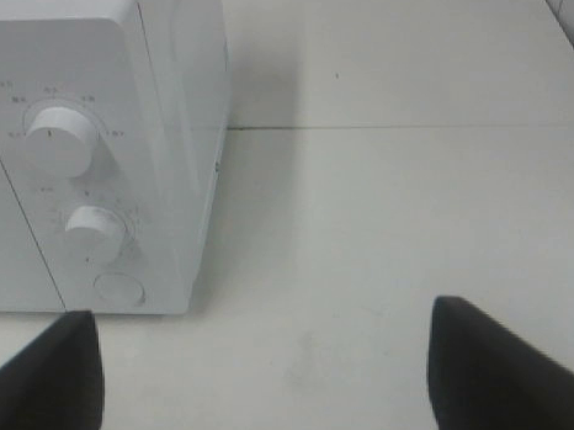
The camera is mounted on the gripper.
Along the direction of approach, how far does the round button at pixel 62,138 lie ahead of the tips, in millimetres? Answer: Approx. 220 millimetres
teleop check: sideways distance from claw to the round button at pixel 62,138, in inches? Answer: 3.8 inches left
